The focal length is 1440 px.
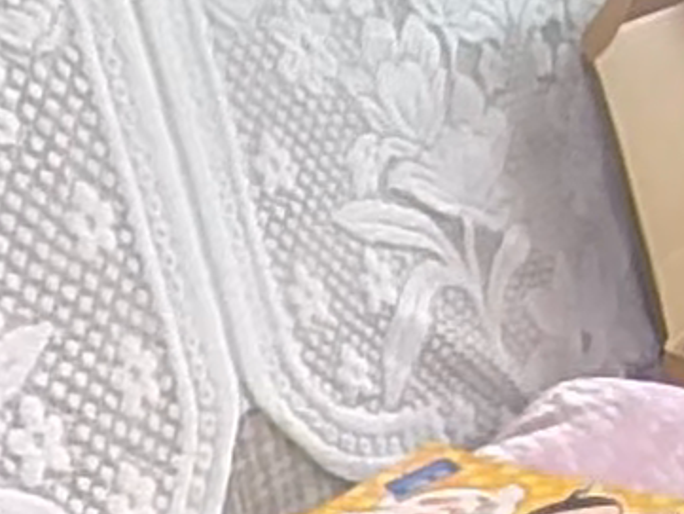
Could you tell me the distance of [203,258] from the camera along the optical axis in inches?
29.86

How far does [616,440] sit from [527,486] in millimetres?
96

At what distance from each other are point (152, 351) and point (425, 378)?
244 mm

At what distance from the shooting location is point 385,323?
880mm

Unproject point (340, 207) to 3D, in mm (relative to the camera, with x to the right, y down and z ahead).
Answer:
(-1, -29, 858)

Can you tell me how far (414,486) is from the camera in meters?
0.77

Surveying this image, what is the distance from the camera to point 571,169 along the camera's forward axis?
3.591ft

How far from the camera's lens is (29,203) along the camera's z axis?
0.68m

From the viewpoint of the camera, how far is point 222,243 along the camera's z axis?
77.2cm

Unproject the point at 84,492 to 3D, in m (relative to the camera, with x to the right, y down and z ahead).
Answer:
(-0.116, 0.108, 0.682)

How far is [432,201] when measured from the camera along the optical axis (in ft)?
3.06

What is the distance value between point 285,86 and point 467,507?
0.861 ft

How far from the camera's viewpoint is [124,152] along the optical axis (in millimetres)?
722

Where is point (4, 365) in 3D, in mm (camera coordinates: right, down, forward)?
(-144, 47, 652)

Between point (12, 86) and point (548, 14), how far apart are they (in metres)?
0.53

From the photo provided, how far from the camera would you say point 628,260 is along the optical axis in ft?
3.72
